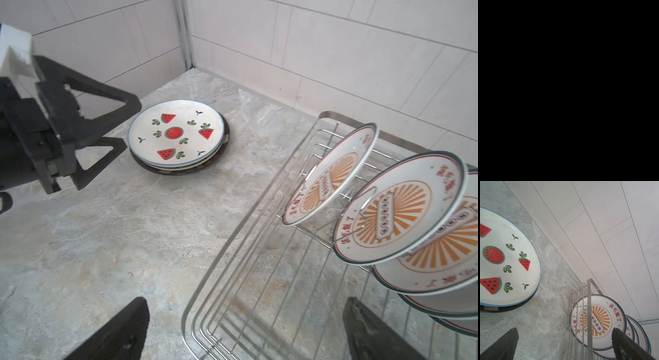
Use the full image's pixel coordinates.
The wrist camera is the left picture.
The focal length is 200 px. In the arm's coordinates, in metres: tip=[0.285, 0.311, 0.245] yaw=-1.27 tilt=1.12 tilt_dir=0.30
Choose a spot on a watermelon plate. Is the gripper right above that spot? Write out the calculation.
Watermelon plate: at (175, 133)
Going straight down, the gripper lands at: (238, 342)
Offset right in the image ≈ -0.141 m
Offset up in the image ≈ 0.363 m
Image right, in the arm's axes = (cos(yaw), sin(yaw)) = (cos(-1.27), sin(-1.27)) = (0.296, -0.955)
Image up, in the arm's axes = (-sin(yaw), cos(yaw)) = (0.955, 0.296)
Move = offset right · image right + offset up · image up = -0.141 · (0.296, -0.955) + 0.363 · (0.955, 0.296) = (0.305, 0.242) m
Target = tip + move = (0.285, 0.311) + (0.305, 0.242) = (0.590, 0.553) m
Distance to move = √(0.305² + 0.242²) = 0.389 m
Lined up (within 0.02 m)? 0.389 ≥ 0.02, so no
